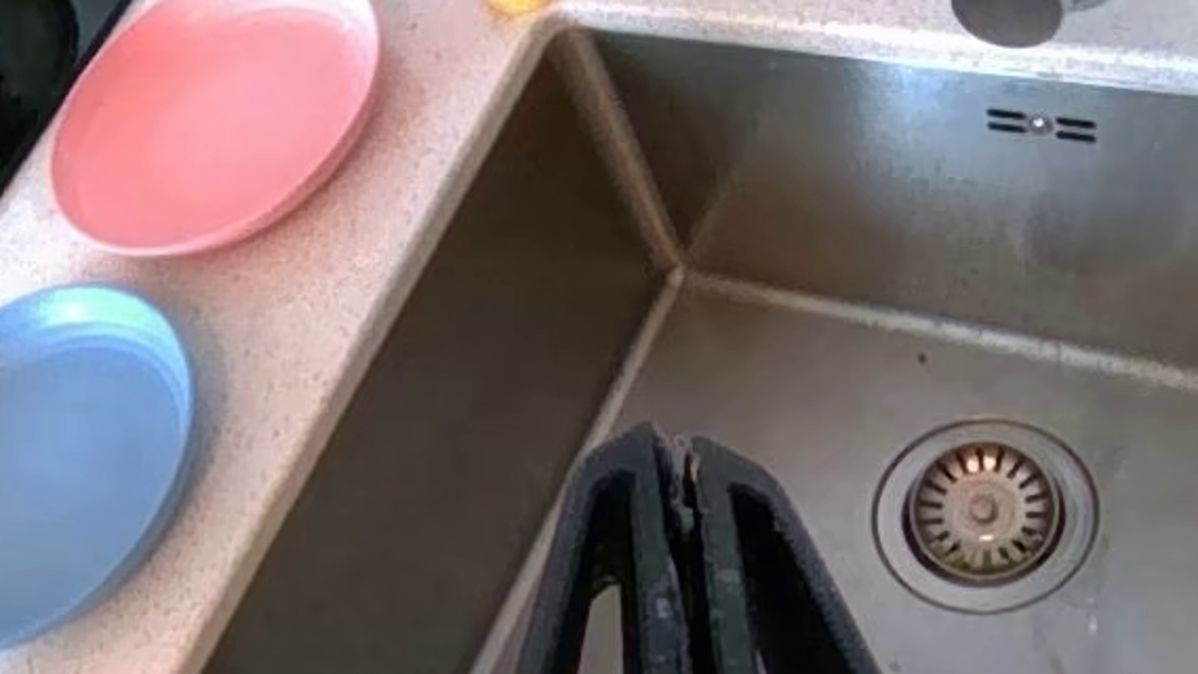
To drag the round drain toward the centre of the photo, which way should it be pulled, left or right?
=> Left
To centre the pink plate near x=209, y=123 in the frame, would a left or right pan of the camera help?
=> Left
